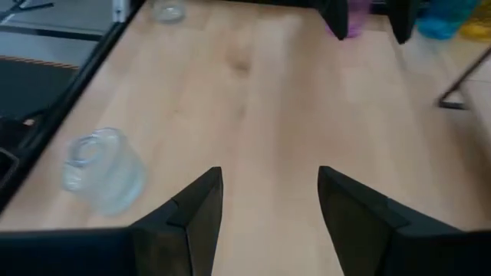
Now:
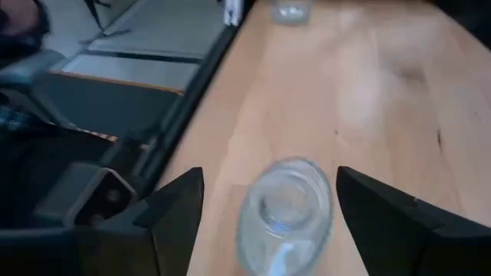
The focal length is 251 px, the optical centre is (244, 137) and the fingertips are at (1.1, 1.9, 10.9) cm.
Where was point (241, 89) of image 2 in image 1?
[118, 76]
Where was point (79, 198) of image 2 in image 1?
out of view
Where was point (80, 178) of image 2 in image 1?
out of view
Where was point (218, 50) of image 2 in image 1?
[105, 43]
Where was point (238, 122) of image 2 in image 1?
[111, 102]
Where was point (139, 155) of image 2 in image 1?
[27, 131]
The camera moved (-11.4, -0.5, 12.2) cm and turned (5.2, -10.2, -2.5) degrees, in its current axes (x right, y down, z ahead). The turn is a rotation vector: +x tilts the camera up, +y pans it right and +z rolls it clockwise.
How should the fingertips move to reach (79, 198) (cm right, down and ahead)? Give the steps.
In image 1: out of view, so can't triangulate
Depth by eye ≈ 14.9 cm
Right of the camera = (x − centre x) × depth ÷ focal length = (79 − 244) × 14.9 ÷ 251 = -9.8 cm
Down from the camera = (y − centre y) × depth ÷ focal length = (198 − 137) × 14.9 ÷ 251 = 3.6 cm
From the fingertips = (right, down, depth) − fingertips = (-9.8, 3.6, 14.9) − (1.1, 1.9, 10.9) = (-10.9, 1.7, 4.0) cm
Between the fingers? no
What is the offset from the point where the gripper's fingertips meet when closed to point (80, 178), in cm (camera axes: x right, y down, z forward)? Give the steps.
In image 1: out of view, so can't triangulate
Depth by eye ≈ 15.8 cm
Right of the camera ≈ -10.5 cm
Down from the camera ≈ 2.6 cm
From the fingertips = (right, down, depth) − fingertips = (-10.5, 2.6, 15.8) − (1.1, 1.9, 10.9) = (-11.6, 0.7, 4.9) cm
Between the fingers? no
